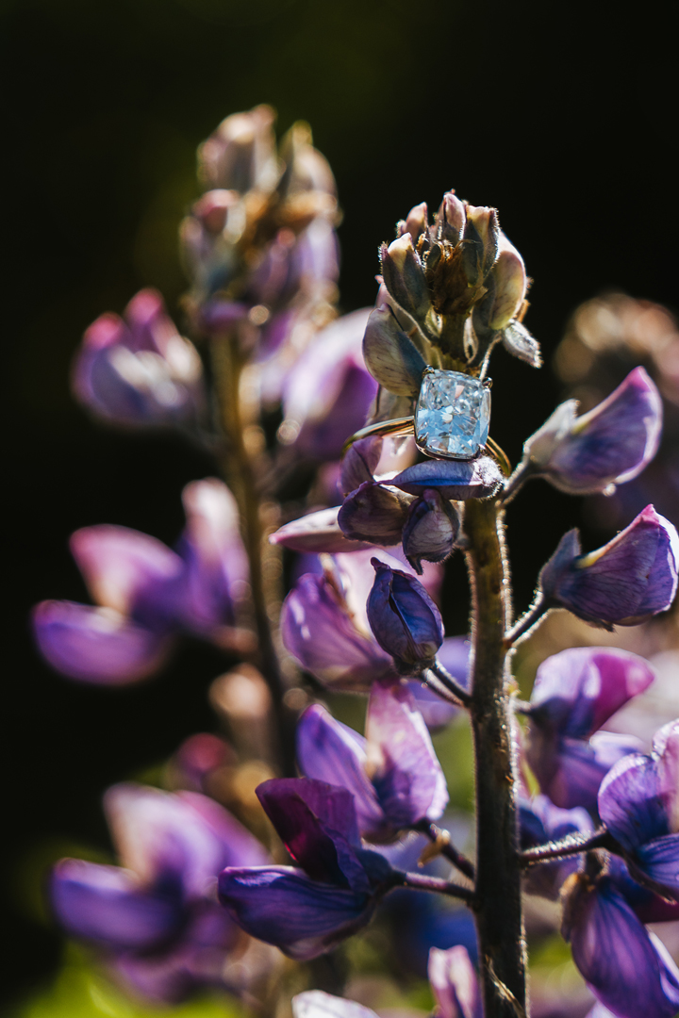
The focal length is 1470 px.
the cushion-cut gemstone @ column 452, row 415 to the purple lupine petal @ column 292, row 909 straight line (centimeters): 5
the cushion-cut gemstone @ column 452, row 415 depth (centimeters): 15
point column 139, row 818 vs the ring band @ column 409, row 429 nearer: ring band @ column 409, row 429
point column 654, row 574 z distance from camera (centimeters): 15
measured distance point column 139, row 818 to the ring band @ column 409, row 429 (centimeters): 10
the purple lupine petal @ column 292, row 909 depth estimate (centimeters): 15
point column 670, row 747 distance from point column 322, row 745 (centimeters): 4
